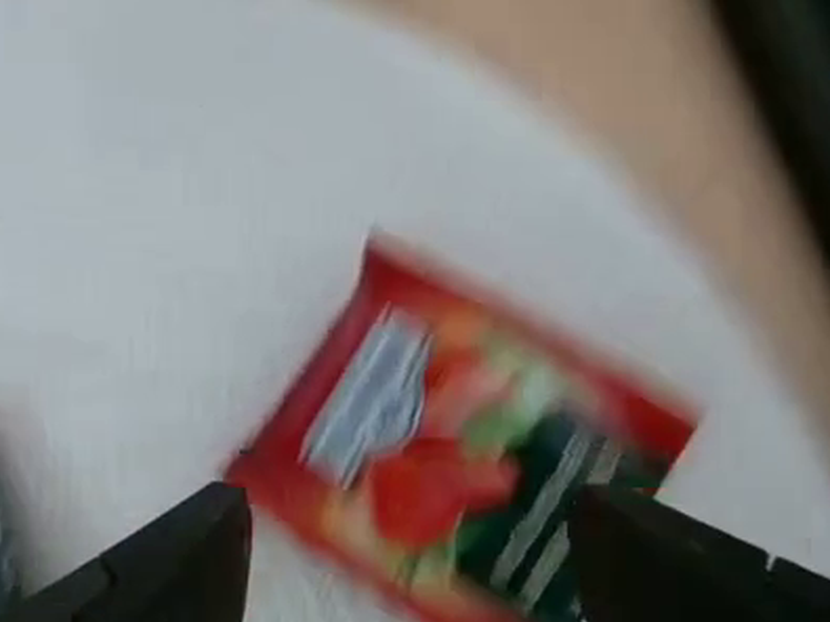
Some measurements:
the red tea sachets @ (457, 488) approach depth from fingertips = 2.4 centimetres
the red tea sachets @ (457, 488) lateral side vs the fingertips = right
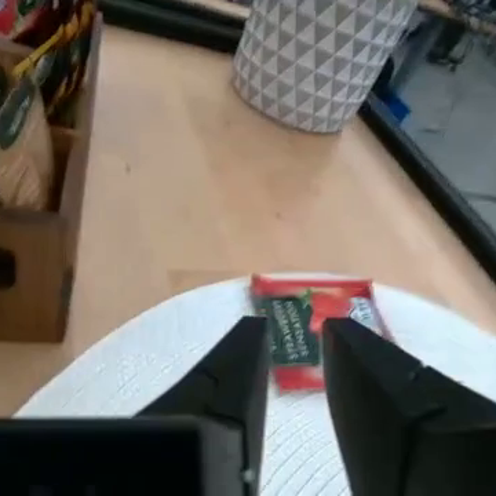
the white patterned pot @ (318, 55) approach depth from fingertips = 28.9 centimetres
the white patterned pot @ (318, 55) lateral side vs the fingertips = right
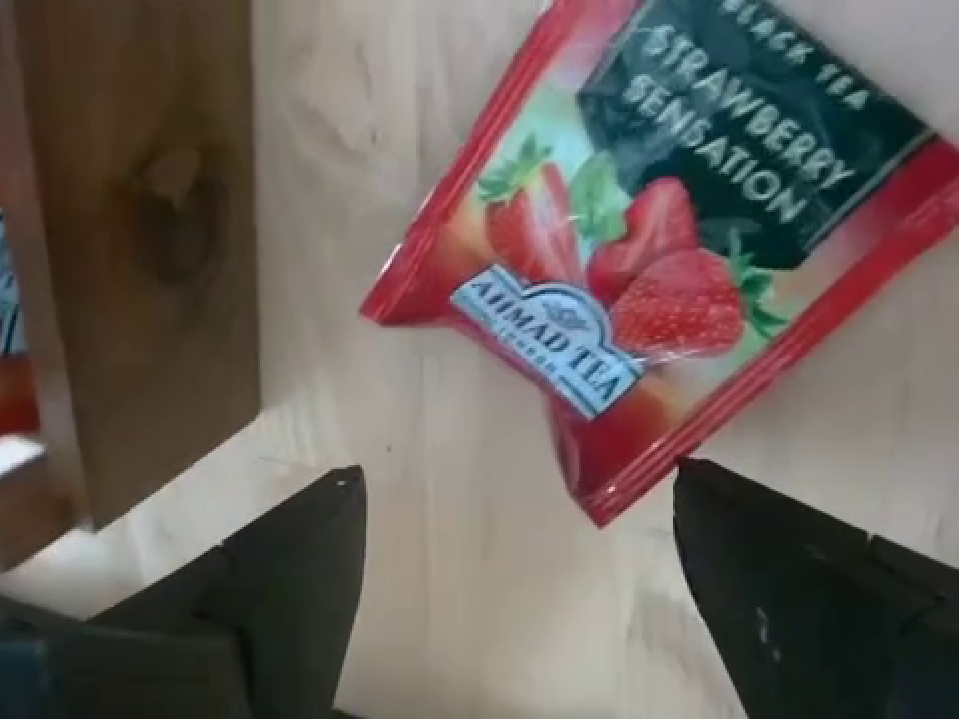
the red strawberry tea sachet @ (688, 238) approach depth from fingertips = 0.6 centimetres
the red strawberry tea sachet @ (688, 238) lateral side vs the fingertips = right
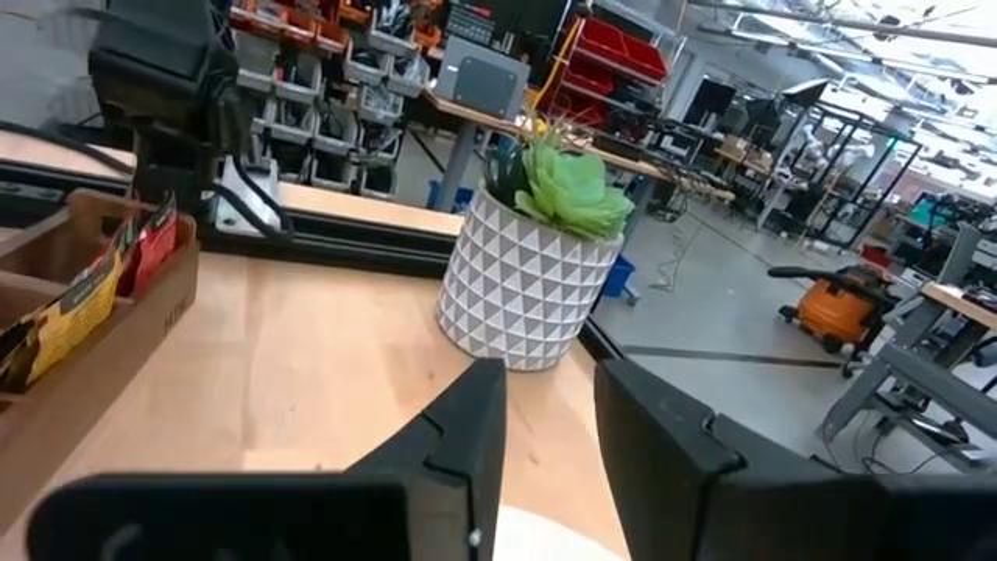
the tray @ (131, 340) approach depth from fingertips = 14.1 centimetres
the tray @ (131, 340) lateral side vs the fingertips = left
